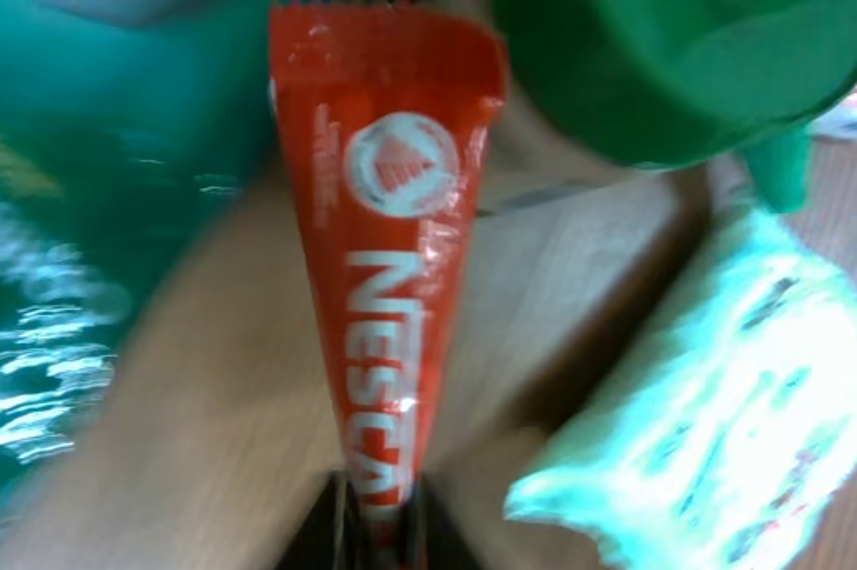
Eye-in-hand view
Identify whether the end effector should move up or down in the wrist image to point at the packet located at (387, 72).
Shift up, then it points at the packet located at (387, 72).
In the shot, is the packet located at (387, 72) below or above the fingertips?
In the shot, the packet located at (387, 72) is above the fingertips.
